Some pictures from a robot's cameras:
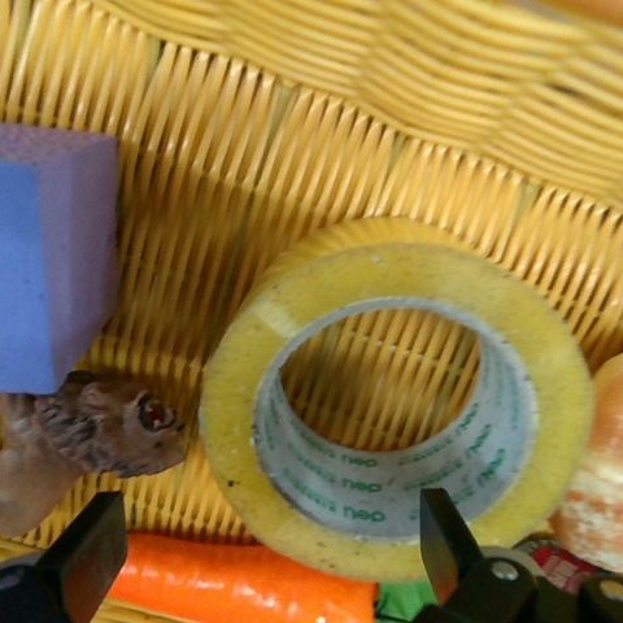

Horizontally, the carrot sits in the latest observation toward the left.
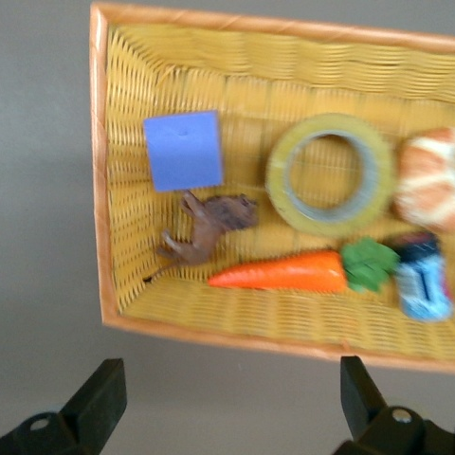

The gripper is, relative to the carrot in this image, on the left.
